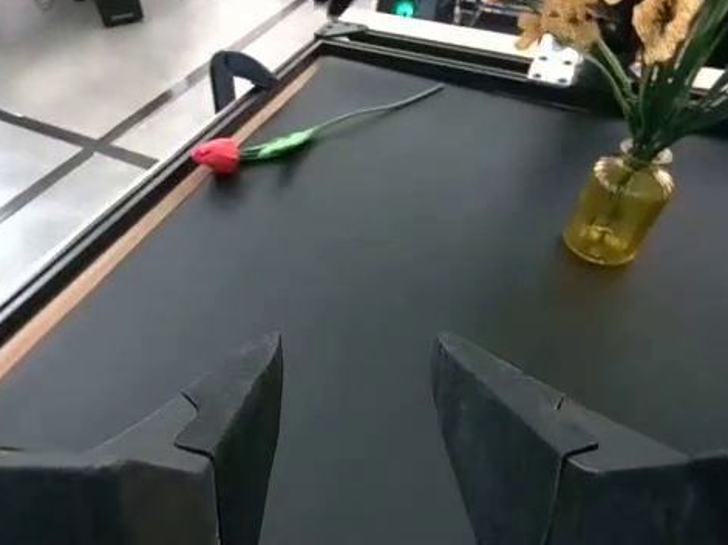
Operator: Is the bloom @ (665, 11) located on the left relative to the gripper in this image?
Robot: No.
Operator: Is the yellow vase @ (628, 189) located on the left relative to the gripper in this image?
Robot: No.
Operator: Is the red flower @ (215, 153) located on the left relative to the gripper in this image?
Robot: Yes.
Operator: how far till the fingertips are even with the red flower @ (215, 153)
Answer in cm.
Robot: 41.2 centimeters.
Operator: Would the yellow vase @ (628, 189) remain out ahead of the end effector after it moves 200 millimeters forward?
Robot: Yes.
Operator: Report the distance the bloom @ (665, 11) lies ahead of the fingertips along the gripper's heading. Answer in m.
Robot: 0.147 meters.
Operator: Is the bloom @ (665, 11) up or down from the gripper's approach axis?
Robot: Up.
